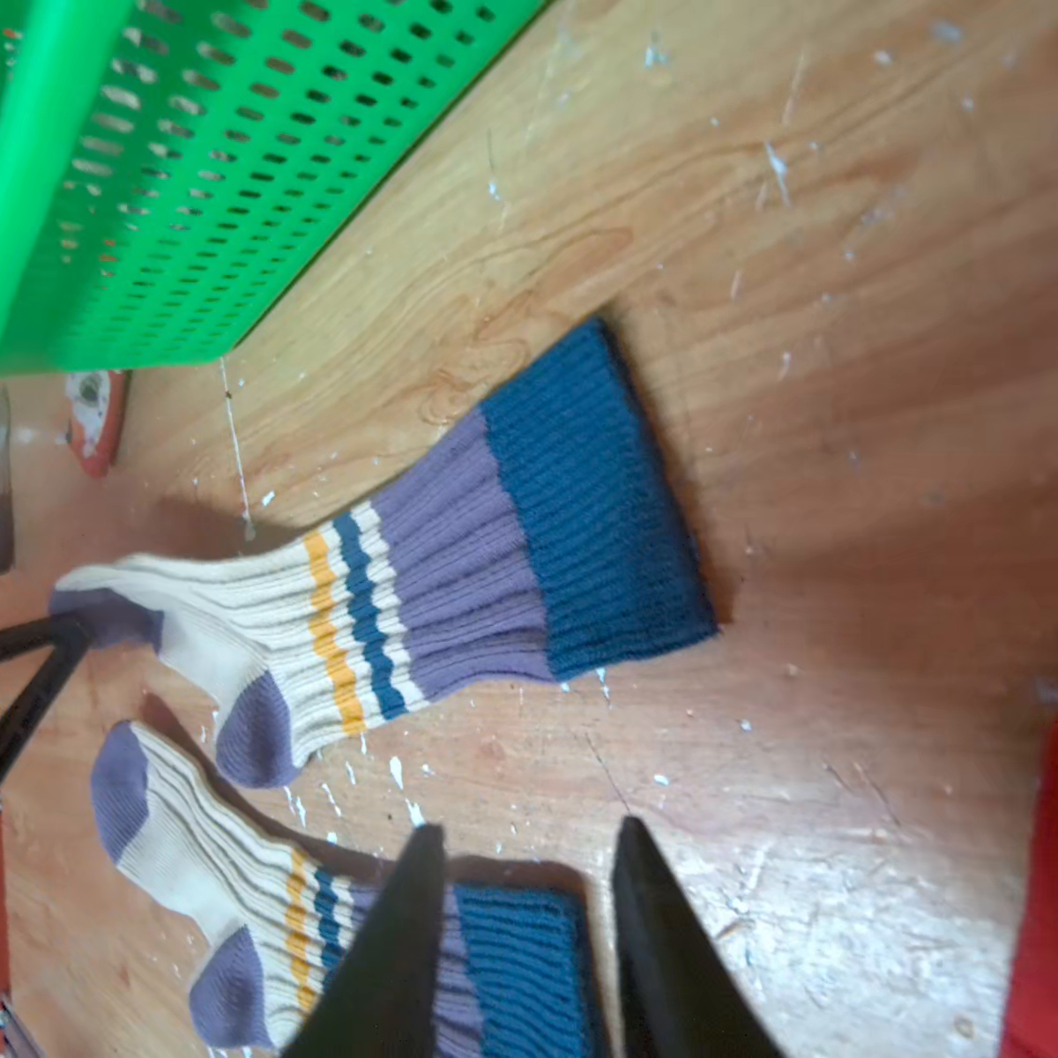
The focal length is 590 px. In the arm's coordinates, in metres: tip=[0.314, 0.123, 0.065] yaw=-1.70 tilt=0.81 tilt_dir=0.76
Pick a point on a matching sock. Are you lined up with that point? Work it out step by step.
Matching sock: pixel (277, 912)
Going straight down, the gripper lands at: (678, 759)
Offset right in the image ≈ -0.173 m
Offset up in the image ≈ -0.098 m
Image right, in the arm's axes = (cos(yaw), sin(yaw)) = (cos(-1.70), sin(-1.70)) = (-0.129, -0.992)
Image up, in the arm's axes = (-sin(yaw), cos(yaw)) = (0.992, -0.129)
Move = offset right × image right + offset up × image up = -0.173 × (-0.129, -0.992) + (-0.098) × (0.992, -0.129) = (-0.075, 0.184) m
Target = tip + move = (0.314, 0.123) + (-0.075, 0.184) = (0.239, 0.307) m
Length of the move = √((-0.075)² + 0.184²) = 0.199 m
Lined up (within 0.02 m)? 0.199 ≥ 0.02, so no
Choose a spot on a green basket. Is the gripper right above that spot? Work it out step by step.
Green basket: pixel (130, 156)
Going straight down, the gripper lands at: (678, 759)
Offset right in the image ≈ -0.099 m
Offset up in the image ≈ 0.128 m
Image right, in the arm's axes = (cos(yaw), sin(yaw)) = (cos(-1.70), sin(-1.70)) = (-0.129, -0.992)
Image up, in the arm's axes = (-sin(yaw), cos(yaw)) = (0.992, -0.129)
Move = offset right × image right + offset up × image up = -0.099 × (-0.129, -0.992) + 0.128 × (0.992, -0.129) = (0.140, 0.082) m
Target = tip + move = (0.314, 0.123) + (0.140, 0.082) = (0.454, 0.205) m
Length of the move = √(0.140² + 0.082²) = 0.162 m
Lined up (within 0.02 m)? 0.162 ≥ 0.02, so no
